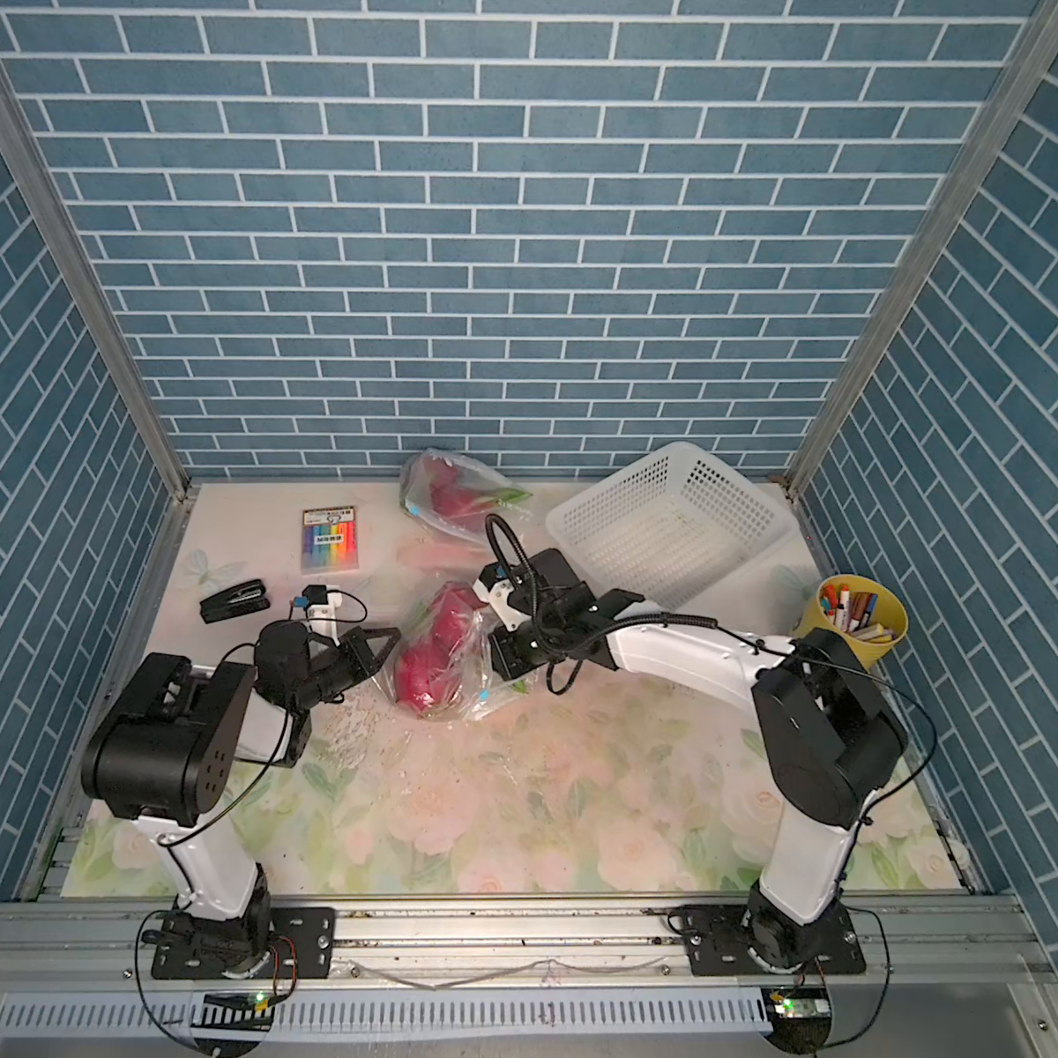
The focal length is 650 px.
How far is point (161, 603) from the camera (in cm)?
106.2
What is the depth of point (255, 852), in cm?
81.6
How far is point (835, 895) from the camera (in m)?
0.658
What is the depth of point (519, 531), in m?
1.079
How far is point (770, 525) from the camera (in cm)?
107.5
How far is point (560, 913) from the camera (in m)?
0.788
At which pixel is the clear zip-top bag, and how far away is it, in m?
(444, 666), 0.823 m
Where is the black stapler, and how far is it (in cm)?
(247, 598), 104.3 cm
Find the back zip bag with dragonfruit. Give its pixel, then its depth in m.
(445, 490), 1.070 m
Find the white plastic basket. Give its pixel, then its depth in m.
(671, 524), 1.171 m
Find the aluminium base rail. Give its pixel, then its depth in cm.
(426, 981), 73.3 cm
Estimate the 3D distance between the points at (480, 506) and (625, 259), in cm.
42.7
